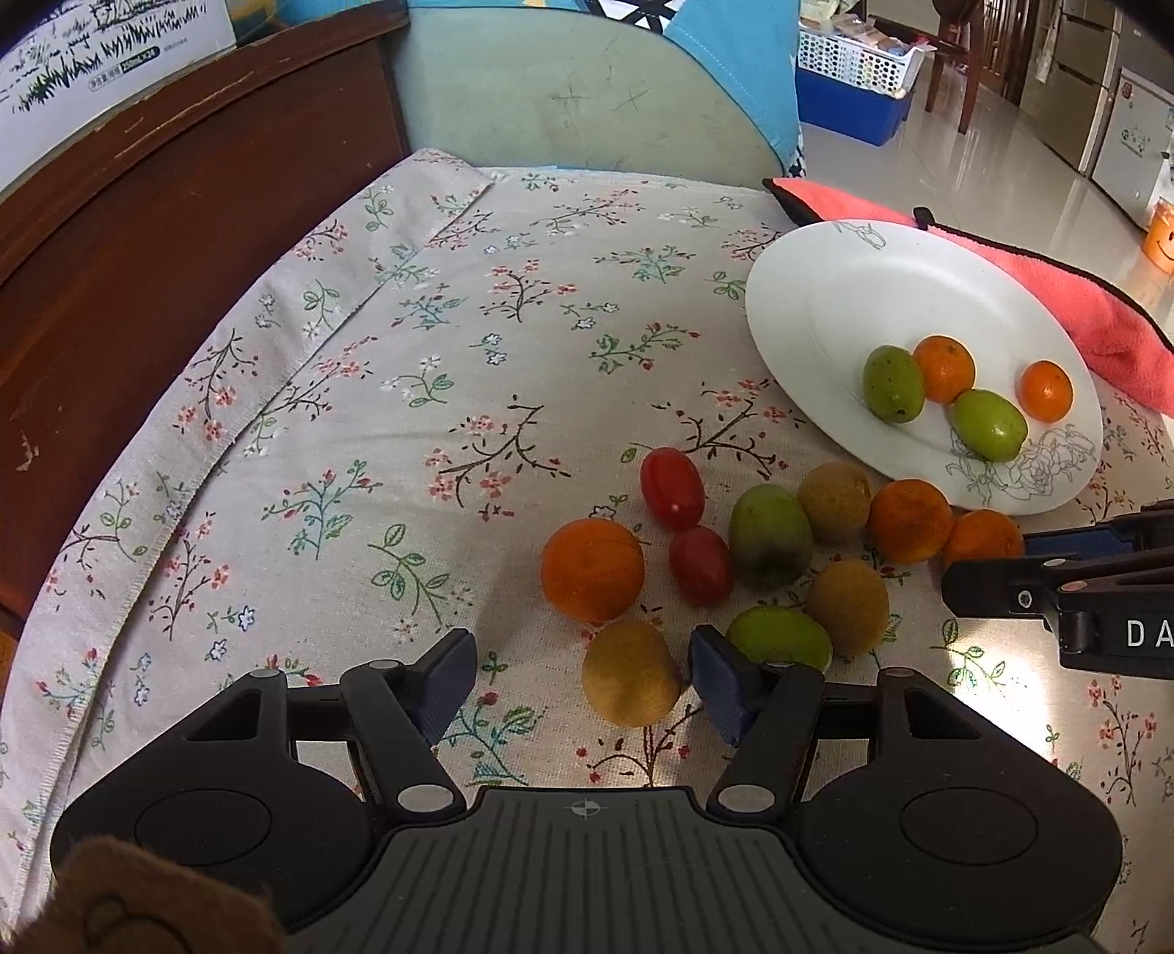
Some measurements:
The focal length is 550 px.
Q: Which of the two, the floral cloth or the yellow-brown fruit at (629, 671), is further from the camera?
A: My answer is the floral cloth.
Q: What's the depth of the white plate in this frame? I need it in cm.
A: Close to 25.2 centimeters.
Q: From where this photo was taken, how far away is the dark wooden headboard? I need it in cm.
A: Somewhere near 19.2 centimeters.
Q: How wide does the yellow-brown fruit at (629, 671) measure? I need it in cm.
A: Approximately 2.6 centimeters.
